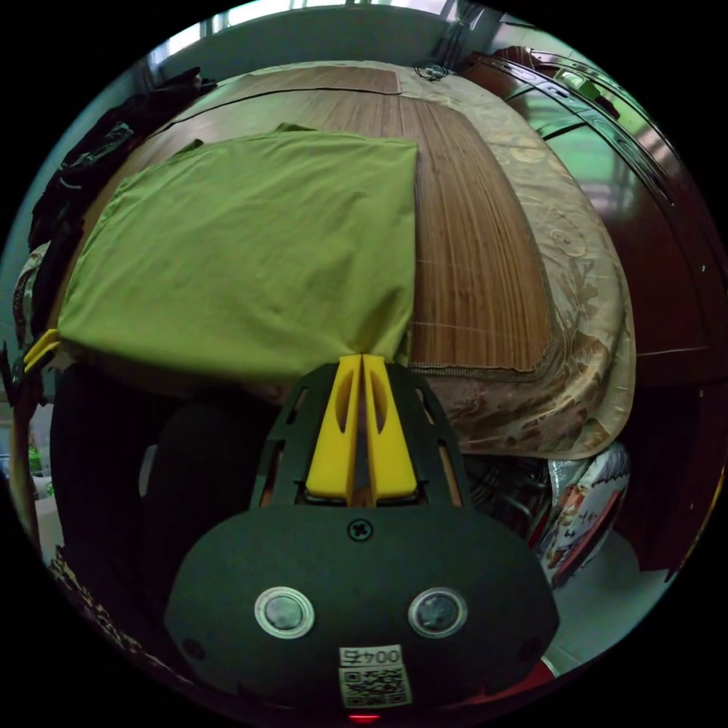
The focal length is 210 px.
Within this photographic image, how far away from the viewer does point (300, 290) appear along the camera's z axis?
186 mm

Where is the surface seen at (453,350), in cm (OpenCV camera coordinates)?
(8.7, -2.1, 20.3)

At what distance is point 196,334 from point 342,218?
198mm

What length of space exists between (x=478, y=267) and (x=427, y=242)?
69 millimetres

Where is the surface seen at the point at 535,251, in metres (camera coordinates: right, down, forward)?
(0.264, -0.188, 0.237)

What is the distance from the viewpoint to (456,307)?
0.687 feet

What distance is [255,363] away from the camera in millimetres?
174

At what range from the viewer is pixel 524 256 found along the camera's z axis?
0.23m

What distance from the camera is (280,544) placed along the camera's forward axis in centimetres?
4.1

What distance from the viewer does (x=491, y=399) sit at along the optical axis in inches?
9.18

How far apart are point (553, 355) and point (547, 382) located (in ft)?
0.12

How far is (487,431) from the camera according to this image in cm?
26.7

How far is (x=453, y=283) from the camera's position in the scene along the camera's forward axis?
0.698 feet

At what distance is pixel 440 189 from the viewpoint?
0.23 m

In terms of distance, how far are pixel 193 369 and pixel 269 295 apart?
0.11 meters

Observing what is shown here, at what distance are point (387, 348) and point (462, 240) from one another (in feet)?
0.60

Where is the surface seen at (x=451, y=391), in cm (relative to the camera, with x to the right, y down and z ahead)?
(9.2, 2.2, 22.1)

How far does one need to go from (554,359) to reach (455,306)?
6.54 inches
